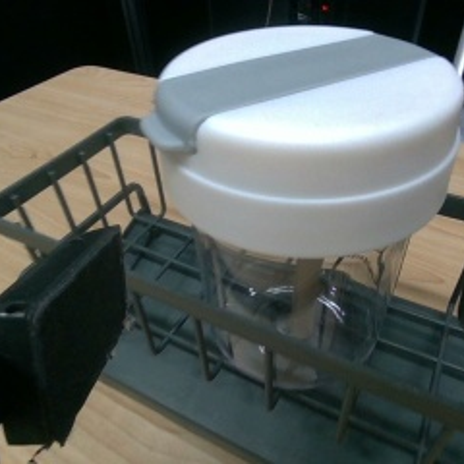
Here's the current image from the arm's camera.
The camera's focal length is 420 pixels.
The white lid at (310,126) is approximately 8 cm in width.
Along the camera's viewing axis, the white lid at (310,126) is 9 cm out.
